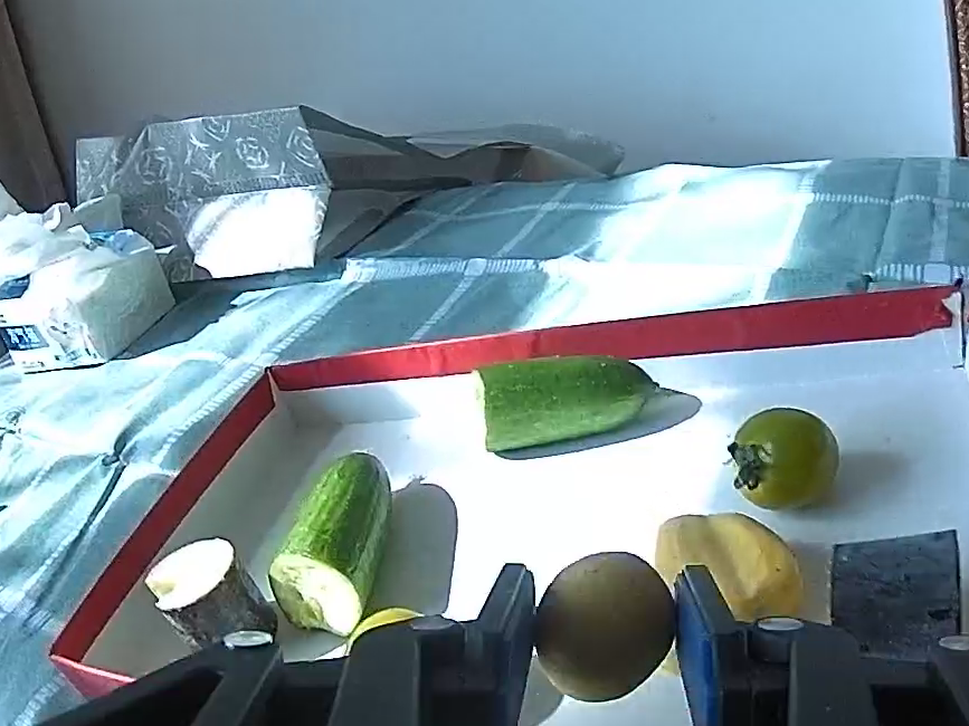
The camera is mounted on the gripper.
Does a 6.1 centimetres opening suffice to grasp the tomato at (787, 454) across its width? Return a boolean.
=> true
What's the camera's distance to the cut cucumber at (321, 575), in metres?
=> The depth is 0.25 metres.
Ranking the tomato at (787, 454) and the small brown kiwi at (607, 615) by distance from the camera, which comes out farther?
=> It would be the tomato.
